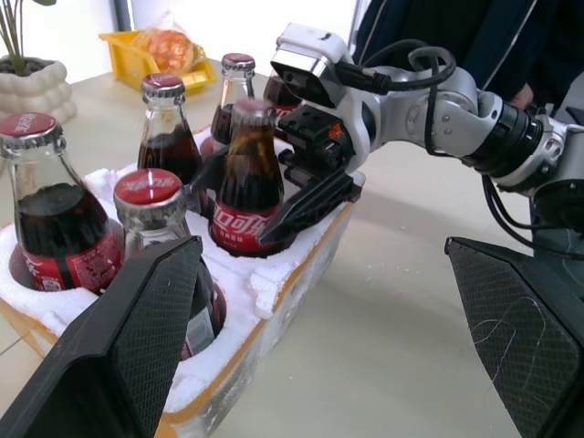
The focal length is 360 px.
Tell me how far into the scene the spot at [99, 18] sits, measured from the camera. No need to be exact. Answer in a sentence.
The spot at [99, 18] has a depth from the camera of 87 cm.
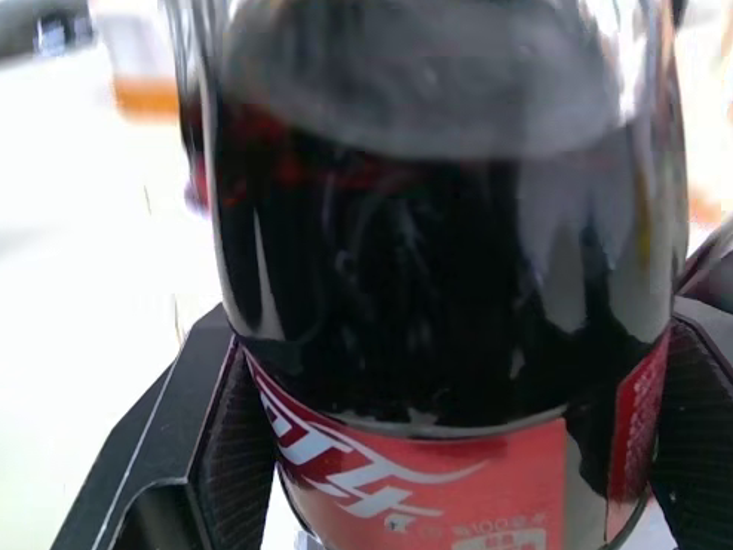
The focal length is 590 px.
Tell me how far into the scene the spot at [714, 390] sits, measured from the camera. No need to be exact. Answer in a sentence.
The spot at [714, 390] has a depth from the camera of 7 cm.
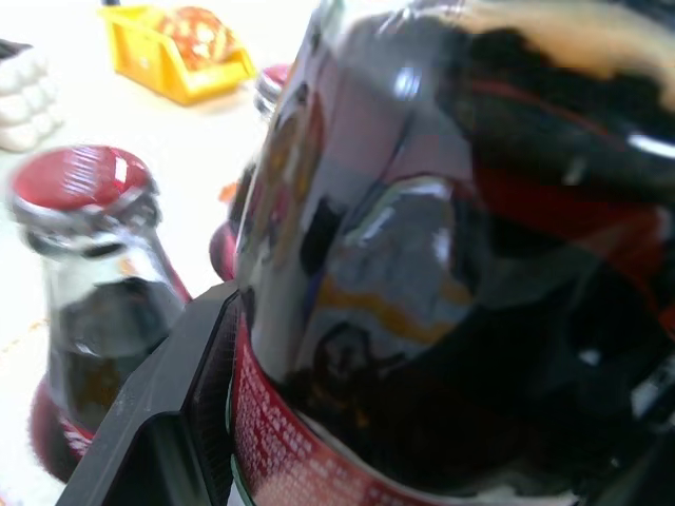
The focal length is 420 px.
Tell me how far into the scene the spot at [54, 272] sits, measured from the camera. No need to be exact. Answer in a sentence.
The spot at [54, 272] has a depth from the camera of 9 cm.
